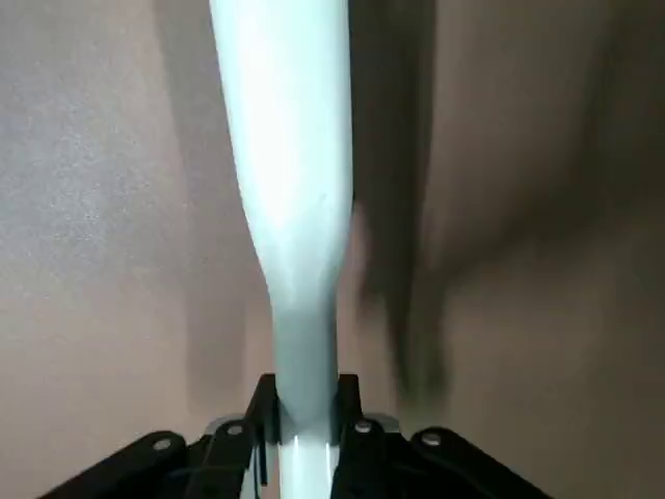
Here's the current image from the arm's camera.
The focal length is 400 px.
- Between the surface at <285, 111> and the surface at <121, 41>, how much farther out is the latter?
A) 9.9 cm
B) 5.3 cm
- B) 5.3 cm
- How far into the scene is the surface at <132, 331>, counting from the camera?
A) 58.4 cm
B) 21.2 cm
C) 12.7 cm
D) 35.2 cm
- B) 21.2 cm
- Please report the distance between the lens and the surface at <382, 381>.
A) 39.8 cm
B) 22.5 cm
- B) 22.5 cm
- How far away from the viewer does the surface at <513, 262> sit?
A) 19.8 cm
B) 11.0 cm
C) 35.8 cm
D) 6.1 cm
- A) 19.8 cm
